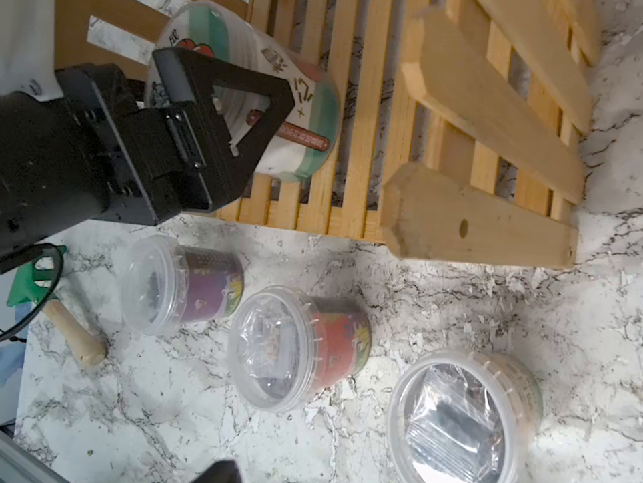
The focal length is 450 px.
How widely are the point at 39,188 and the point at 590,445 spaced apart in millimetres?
274

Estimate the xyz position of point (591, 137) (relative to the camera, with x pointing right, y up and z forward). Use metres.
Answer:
(0.149, 0.054, 0.220)

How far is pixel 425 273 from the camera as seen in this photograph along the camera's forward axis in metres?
0.290

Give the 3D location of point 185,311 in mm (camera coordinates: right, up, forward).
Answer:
(-95, -49, 378)

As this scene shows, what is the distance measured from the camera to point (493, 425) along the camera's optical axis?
19.1 centimetres

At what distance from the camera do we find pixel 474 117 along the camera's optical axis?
4.77 inches

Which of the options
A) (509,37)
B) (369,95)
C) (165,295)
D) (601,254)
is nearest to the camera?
(509,37)

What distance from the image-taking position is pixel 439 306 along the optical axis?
0.919ft

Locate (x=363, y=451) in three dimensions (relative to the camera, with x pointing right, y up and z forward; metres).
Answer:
(0.031, -0.135, 0.314)

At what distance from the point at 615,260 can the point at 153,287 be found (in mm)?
330

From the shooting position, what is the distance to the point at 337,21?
0.334m

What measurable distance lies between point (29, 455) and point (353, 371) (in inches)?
20.39

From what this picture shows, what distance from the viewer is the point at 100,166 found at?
231 mm

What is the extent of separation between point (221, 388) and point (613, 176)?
1.154 ft

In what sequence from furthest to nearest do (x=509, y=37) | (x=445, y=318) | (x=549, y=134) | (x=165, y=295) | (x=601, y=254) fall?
1. (x=165, y=295)
2. (x=445, y=318)
3. (x=601, y=254)
4. (x=549, y=134)
5. (x=509, y=37)

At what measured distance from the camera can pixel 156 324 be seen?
372 mm

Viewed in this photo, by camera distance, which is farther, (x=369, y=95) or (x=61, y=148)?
(x=369, y=95)

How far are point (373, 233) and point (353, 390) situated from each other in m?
0.107

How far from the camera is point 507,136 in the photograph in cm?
14.0

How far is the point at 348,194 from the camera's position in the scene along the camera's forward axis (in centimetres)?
31.2

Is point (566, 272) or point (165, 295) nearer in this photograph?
point (566, 272)

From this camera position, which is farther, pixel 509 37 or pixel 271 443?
pixel 271 443

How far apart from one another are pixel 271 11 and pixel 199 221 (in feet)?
0.618
